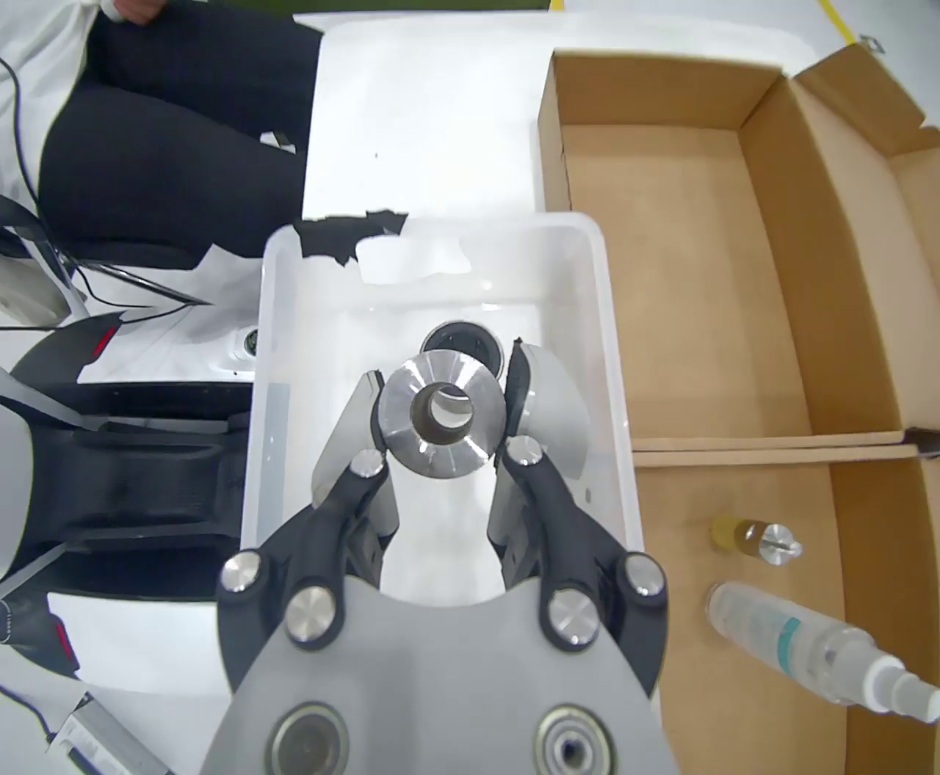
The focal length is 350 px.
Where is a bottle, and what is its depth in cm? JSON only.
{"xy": [772, 541], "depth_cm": 20.1}
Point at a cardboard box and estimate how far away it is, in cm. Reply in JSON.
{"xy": [765, 213], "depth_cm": 30.0}
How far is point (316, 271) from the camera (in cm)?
23.7
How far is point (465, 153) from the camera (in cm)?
33.1
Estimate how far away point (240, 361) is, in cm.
51.7
